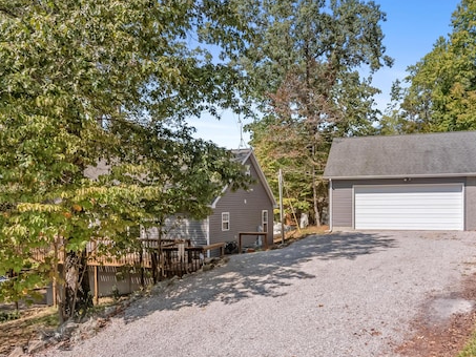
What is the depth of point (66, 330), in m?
5.875
